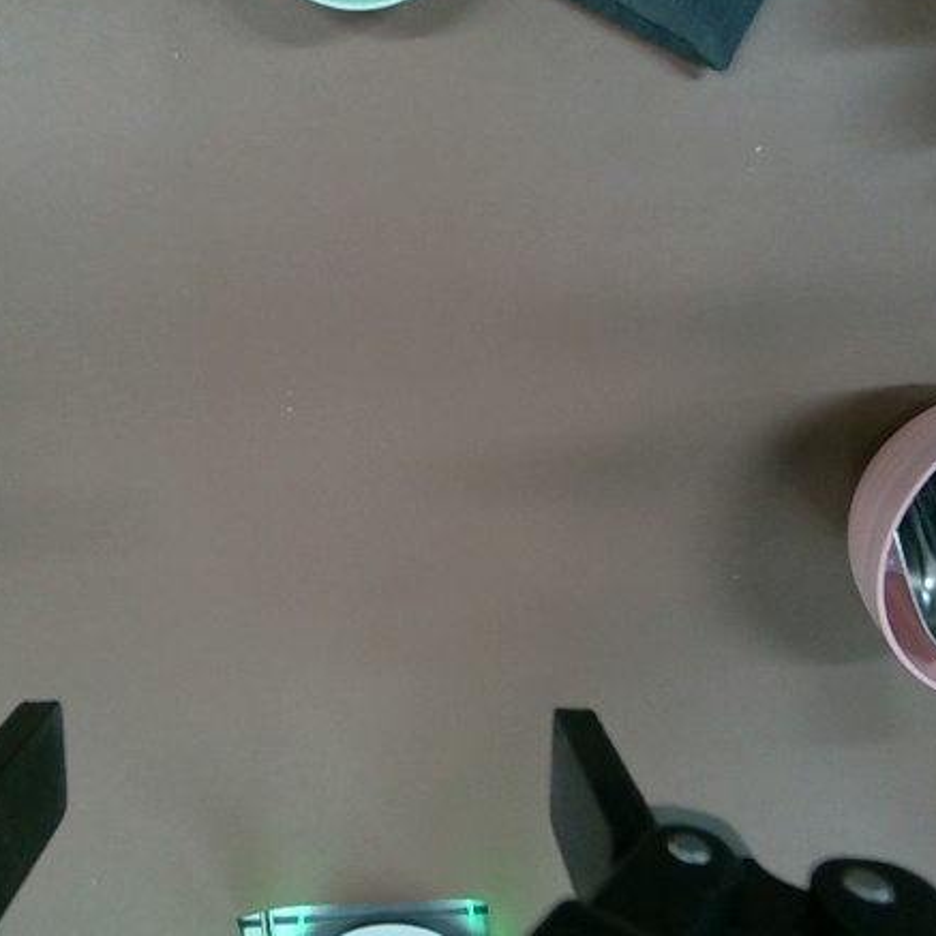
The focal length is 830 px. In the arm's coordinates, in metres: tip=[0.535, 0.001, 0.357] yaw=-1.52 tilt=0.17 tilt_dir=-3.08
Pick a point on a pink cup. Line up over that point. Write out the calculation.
Pink cup: pixel (909, 459)
Going straight down, the gripper lands at: (344, 355)
Offset right in the image: about 0.319 m
Offset up in the image: about -0.050 m
Image right, in the arm's axes = (cos(yaw), sin(yaw)) = (cos(-1.52), sin(-1.52)) = (0.051, -0.999)
Image up, in the arm's axes = (-sin(yaw), cos(yaw)) = (0.999, 0.051)
Move = offset right * image right + offset up * image up = 0.319 * (0.051, -0.999) + (-0.050) * (0.999, 0.051) = (-0.034, -0.321) m
Target = tip + move = (0.535, 0.001) + (-0.034, -0.321) = (0.501, -0.320) m
Distance to move = sqrt((-0.034)^2 + (-0.321)^2) = 0.323 m
Lined up already (within 0.02 m)? 0.323 >= 0.02, so no
